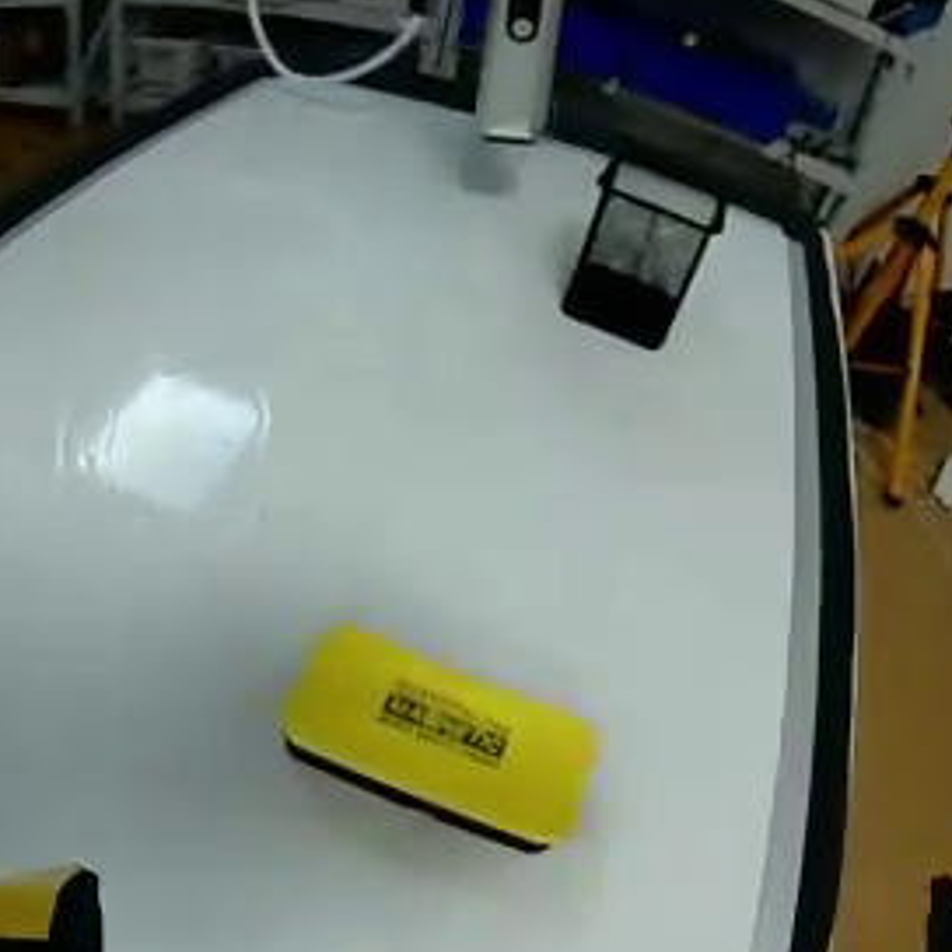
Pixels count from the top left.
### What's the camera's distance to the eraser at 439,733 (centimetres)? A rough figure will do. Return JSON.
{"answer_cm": 26}

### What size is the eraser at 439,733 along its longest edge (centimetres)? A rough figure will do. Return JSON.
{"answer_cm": 11}

